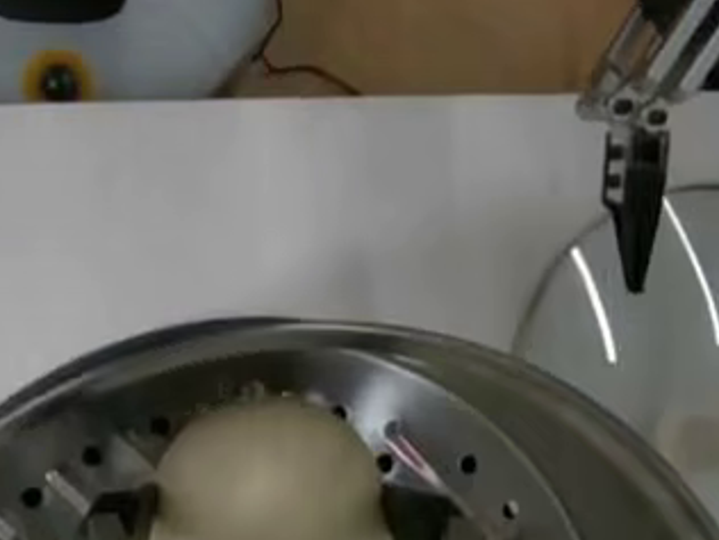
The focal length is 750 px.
Is the surface at (406, 149) in front of the surface at (647, 256), as seen from the camera? Yes or no?

no

How far apart are the surface at (406, 283) and the surface at (331, 240) in real space, point to point, in centimeters?

It comes to 5 centimeters.

Depth of the surface at (410, 301) from the viewer, in centimeters?

The camera is 44 centimeters from the surface at (410, 301).

If I'm looking through this camera, how far away is the surface at (331, 240), in centimeters?

42 centimeters.

please estimate depth for the surface at (513, 349)
[centimeters]

Maybe 46 centimeters.

depth of the surface at (592, 299)
[centimeters]

About 48 centimeters.

